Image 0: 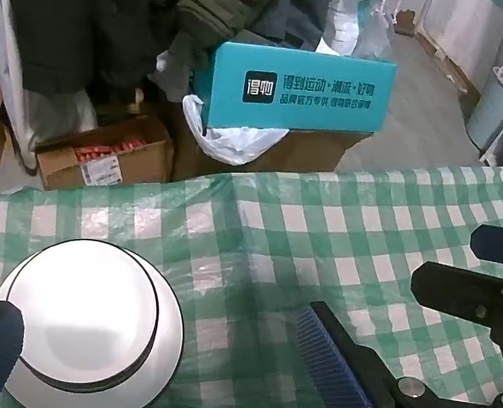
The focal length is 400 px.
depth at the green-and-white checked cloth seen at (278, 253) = 434 millimetres
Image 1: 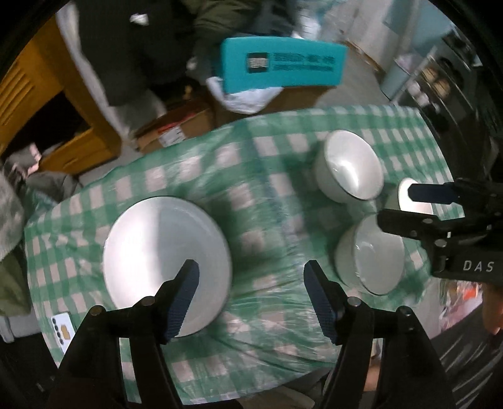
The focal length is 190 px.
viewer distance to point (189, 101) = 576 millimetres
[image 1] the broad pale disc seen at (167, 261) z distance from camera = 226 millimetres
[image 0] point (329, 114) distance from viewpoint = 648 millimetres
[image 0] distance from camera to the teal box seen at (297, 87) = 597 millimetres
